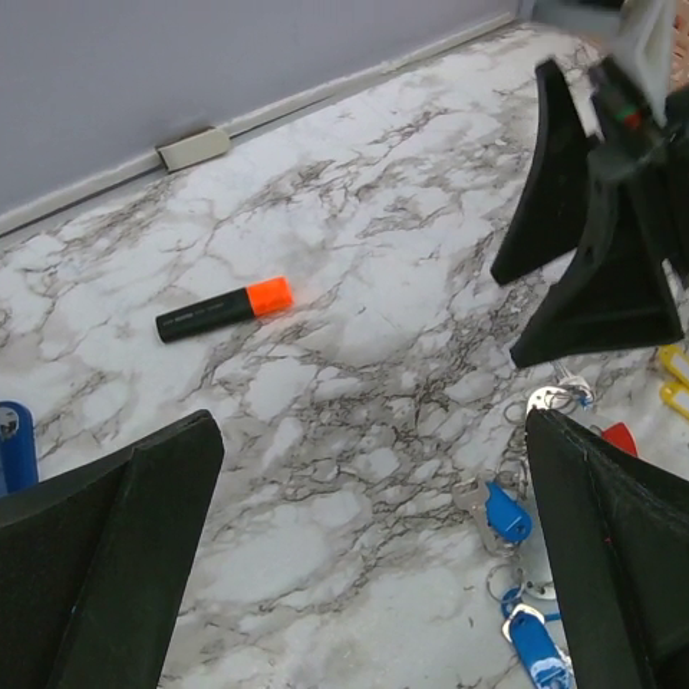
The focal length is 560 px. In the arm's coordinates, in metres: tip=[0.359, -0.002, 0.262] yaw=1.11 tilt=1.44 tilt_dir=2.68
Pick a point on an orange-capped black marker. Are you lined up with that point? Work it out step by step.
Orange-capped black marker: at (243, 305)
Going straight down, the gripper lands at: (373, 590)
Gap right in the image ~ -0.107 m
Gap up in the image ~ 0.204 m
Image right, in the arm's axes = (cos(yaw), sin(yaw)) = (cos(1.11), sin(1.11)) = (0.445, 0.896)
Image up, in the arm's axes = (-sin(yaw), cos(yaw)) = (-0.896, 0.445)
Move = gap right * image right + gap up * image up = -0.107 * (0.445, 0.896) + 0.204 * (-0.896, 0.445) = (-0.230, -0.005) m
New position = tip + move = (0.359, -0.002) + (-0.230, -0.005) = (0.129, -0.007) m
Length of the move = sqrt((-0.230)**2 + (-0.005)**2) = 0.230 m
Lined up (within 0.02 m)? 0.230 >= 0.02, so no
